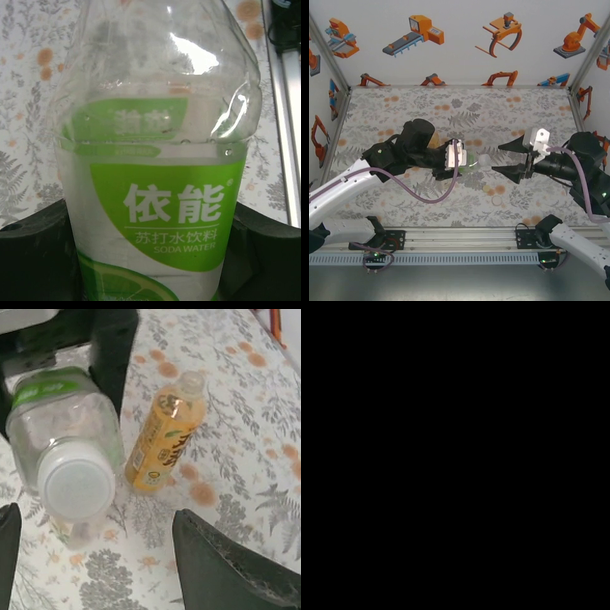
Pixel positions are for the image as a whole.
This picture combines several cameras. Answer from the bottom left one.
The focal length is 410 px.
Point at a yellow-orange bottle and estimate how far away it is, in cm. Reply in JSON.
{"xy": [165, 432], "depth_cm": 47.3}
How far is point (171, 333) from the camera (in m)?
0.820
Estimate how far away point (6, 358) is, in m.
0.242
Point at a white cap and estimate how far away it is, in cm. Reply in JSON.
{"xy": [74, 486], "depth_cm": 16.7}
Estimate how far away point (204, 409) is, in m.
0.469
